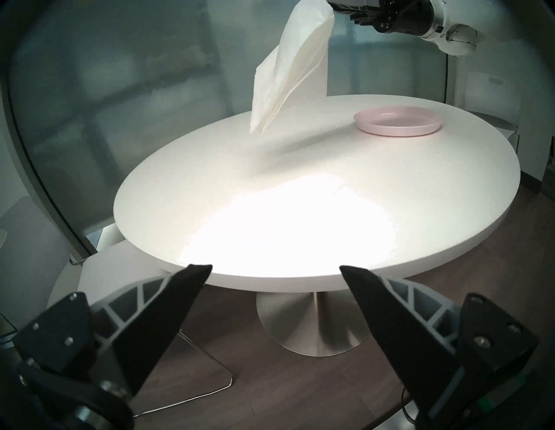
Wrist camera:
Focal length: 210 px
the surface at (293,61) distance to camera (mm)	227
the surface at (168,82) or the surface at (453,44) nearer camera	surface at (453,44)
viewer distance to the surface at (226,295) (mm)	1033
farther object (the surface at (186,86) | the surface at (222,318))	surface at (222,318)
range the surface at (222,318) to the surface at (226,295) (mm)	118
camera-to-surface at (384,286) distance (mm)	80
